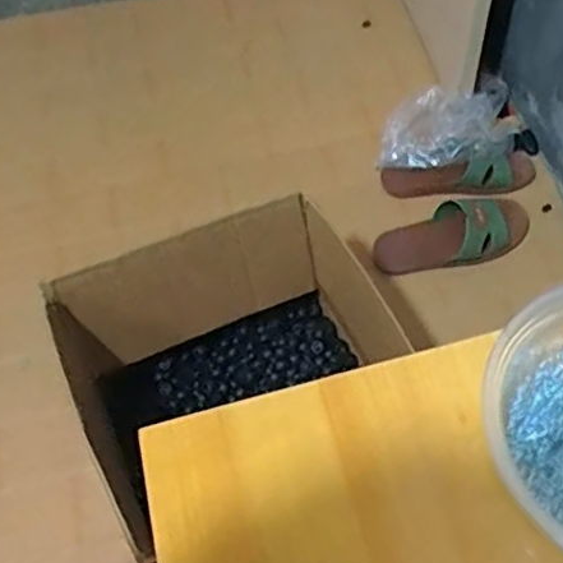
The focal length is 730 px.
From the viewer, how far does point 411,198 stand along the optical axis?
1066 mm

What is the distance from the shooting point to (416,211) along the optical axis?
3.493ft

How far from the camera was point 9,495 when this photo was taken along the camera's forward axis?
0.903m

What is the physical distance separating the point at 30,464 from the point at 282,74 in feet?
2.263

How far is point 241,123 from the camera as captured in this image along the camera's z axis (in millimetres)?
1189

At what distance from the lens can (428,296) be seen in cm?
101.2

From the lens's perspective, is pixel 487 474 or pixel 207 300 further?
pixel 207 300

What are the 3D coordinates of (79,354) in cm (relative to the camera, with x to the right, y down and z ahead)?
(-21.0, 7.5, 80.5)

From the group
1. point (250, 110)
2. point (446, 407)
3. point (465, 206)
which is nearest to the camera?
point (446, 407)

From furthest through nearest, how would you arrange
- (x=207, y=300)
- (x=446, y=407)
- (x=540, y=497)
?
(x=207, y=300), (x=446, y=407), (x=540, y=497)

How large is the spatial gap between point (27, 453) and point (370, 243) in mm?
504

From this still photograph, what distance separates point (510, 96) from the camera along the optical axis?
1128 millimetres

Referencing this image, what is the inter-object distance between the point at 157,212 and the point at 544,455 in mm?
862

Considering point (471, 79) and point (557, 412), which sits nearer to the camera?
point (557, 412)

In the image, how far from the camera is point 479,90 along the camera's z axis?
1118 mm

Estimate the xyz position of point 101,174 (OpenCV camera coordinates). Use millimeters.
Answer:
(-275, -167, 1155)

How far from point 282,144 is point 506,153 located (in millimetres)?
353

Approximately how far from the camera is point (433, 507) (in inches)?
14.58

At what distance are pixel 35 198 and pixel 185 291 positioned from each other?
1.424 ft

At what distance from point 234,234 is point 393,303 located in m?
0.322

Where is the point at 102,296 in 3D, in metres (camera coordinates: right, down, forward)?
(-0.179, 0.014, 0.766)

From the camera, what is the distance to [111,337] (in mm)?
803

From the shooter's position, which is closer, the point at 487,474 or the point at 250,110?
the point at 487,474
